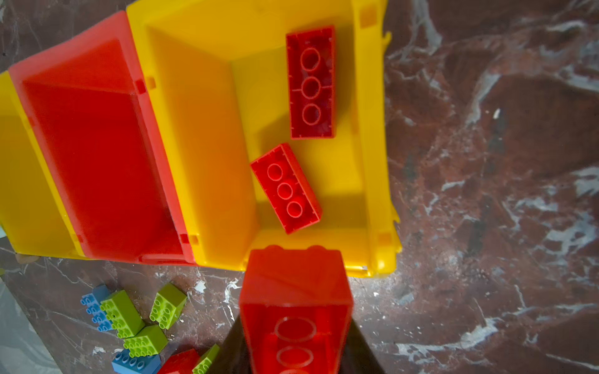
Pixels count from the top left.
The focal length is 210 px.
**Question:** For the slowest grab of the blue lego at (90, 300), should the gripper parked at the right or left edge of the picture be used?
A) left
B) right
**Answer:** B)

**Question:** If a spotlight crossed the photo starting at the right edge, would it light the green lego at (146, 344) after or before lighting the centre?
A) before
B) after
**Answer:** B)

